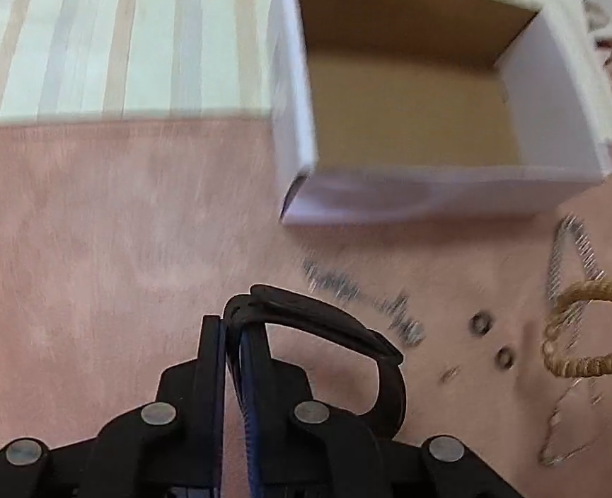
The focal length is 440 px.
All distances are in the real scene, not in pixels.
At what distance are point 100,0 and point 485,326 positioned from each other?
12.78 inches

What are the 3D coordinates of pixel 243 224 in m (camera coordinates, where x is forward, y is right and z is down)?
(0.224, -0.033, -0.012)

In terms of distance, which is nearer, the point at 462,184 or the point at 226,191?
the point at 462,184

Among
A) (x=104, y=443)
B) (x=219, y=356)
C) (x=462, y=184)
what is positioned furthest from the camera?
(x=462, y=184)

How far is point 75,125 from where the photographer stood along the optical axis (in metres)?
0.21

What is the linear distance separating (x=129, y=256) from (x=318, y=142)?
0.398ft

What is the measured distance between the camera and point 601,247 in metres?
0.28

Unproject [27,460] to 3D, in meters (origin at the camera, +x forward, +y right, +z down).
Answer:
(0.058, -0.046, 0.039)

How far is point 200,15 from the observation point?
24.8cm

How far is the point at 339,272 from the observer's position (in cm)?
22.9

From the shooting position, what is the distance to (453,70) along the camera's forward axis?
0.28 meters

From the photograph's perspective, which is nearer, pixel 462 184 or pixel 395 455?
pixel 395 455

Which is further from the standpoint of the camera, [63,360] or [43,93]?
[43,93]

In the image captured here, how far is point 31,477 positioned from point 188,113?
212 millimetres

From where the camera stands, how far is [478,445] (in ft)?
0.74

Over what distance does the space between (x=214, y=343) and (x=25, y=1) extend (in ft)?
0.95

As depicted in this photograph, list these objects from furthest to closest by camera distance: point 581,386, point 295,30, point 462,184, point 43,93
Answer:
point 581,386 → point 43,93 → point 462,184 → point 295,30

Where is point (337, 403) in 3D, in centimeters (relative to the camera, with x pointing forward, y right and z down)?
(21.5, 1.8, 7.9)

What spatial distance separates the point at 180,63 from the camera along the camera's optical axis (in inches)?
9.33

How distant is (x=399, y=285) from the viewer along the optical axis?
0.772 ft

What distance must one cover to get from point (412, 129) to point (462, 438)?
186 millimetres

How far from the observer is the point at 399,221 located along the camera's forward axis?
24.4 cm

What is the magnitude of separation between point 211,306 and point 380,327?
89 mm
